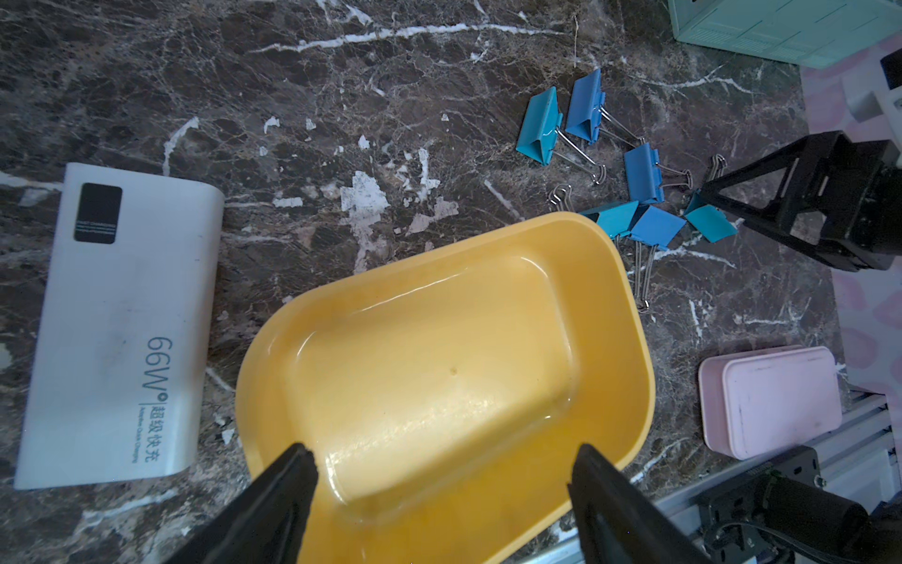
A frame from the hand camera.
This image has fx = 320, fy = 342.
Which side of the white charger block located at (123, 333), left or right in the camera view, faces away from the boxed blue clip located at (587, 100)?

left

Does the boxed blue clip fail to be farther from the camera than the white charger block located at (123, 333)?

no

If this photo were rotated a quarter turn counterclockwise, would the white charger block located at (123, 333) end up above or below the boxed blue clip?

below

